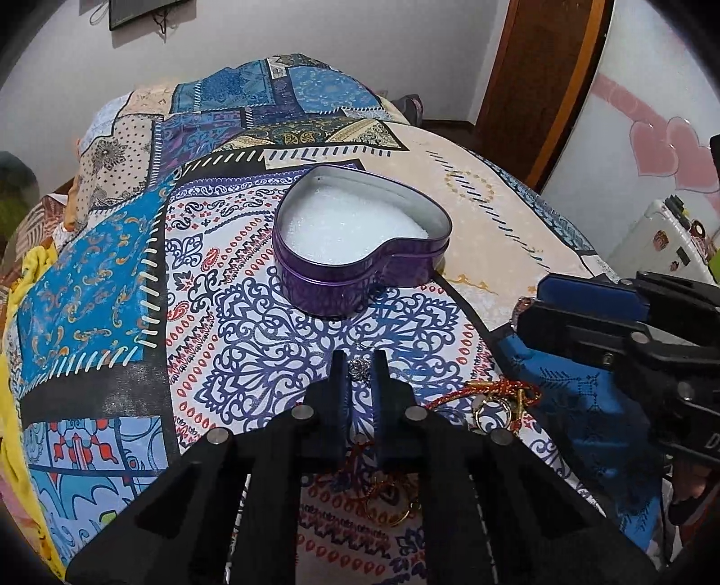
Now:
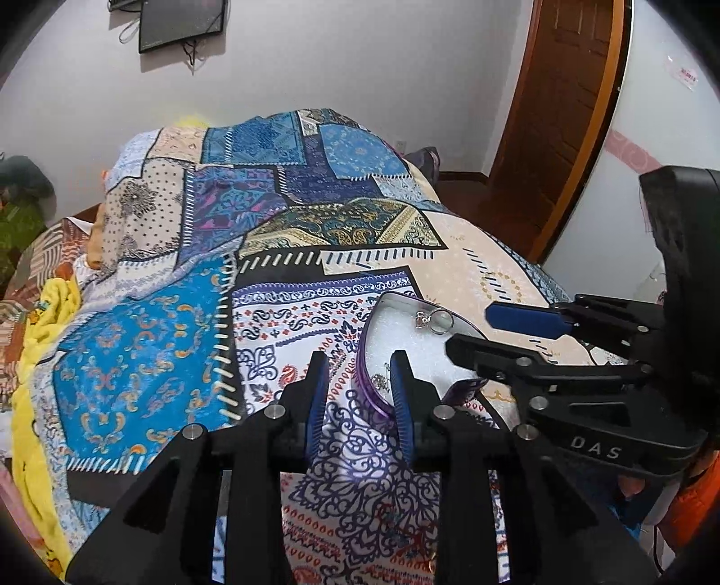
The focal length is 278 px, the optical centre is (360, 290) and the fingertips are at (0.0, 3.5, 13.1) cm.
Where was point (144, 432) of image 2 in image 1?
[72, 334]
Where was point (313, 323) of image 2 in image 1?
[244, 207]
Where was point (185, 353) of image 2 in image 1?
[124, 259]
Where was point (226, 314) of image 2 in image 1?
[161, 211]
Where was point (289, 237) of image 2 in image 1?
[234, 142]
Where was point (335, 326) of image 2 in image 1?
[268, 208]
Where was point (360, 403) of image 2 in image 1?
[280, 279]
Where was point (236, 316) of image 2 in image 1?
[169, 210]
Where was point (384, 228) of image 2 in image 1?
[336, 130]
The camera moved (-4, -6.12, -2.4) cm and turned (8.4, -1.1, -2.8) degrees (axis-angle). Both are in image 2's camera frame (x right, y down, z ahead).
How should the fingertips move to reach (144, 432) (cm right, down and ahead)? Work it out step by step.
Same point in image 1: (72, 334)
Lens distortion: too large to triangulate
Estimated depth ≈ 12.6 cm
Right of the camera ≈ -14.8 cm
Down from the camera ≈ 9.7 cm
Offset = (right, down, depth) - fingertips = (-14.8, 9.7, 12.6) - (0.0, 3.5, 13.1) = (-14.8, 6.2, -0.5) cm
Between the fingers? no
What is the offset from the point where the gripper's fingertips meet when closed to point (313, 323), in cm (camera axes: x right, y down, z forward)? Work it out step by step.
Same point in image 1: (244, 207)
Lens distortion: too large to triangulate
Estimated depth ≈ 21.0 cm
Right of the camera = (x - centre x) · depth / focal length = (313 - 360) · 21.0 / 278 = -3.6 cm
Down from the camera = (y - centre y) · depth / focal length = (323 - 290) · 21.0 / 278 = 2.5 cm
Offset = (right, down, depth) - fingertips = (-3.6, 2.5, 21.0) - (0.0, 3.5, 13.1) = (-3.6, -1.0, 7.9) cm
Between the fingers? no
